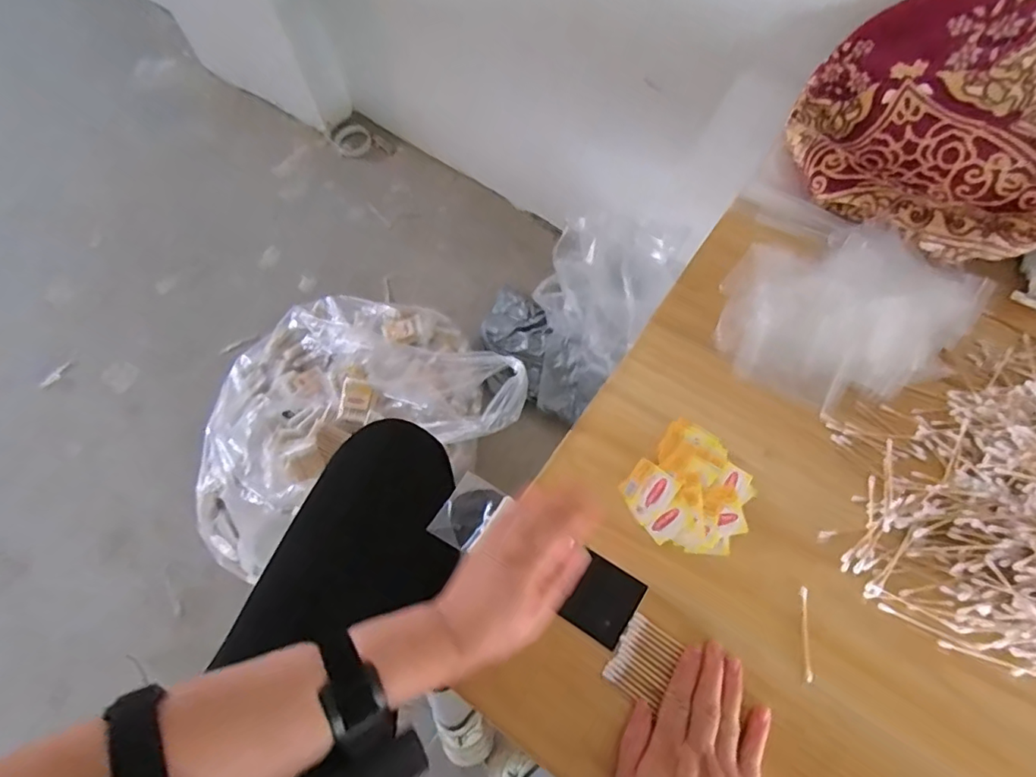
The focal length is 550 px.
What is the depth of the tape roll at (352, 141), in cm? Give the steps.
Endpoints: (331, 141), (373, 141)
Actual size ≈ 10.8 cm
Size in pixels = 373 - 331 = 42 px
Depth = focal length · actual size / size in pixels = 550 · 10.8 / 42 = 141.4 cm
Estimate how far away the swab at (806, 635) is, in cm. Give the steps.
Endpoints: (804, 586), (809, 684)
Actual size ≈ 8.2 cm
Size in pixels = √((809 - 804)² + (684 - 586)²) = 98 px
Depth = focal length · actual size / size in pixels = 550 · 8.2 / 98 = 46.0 cm
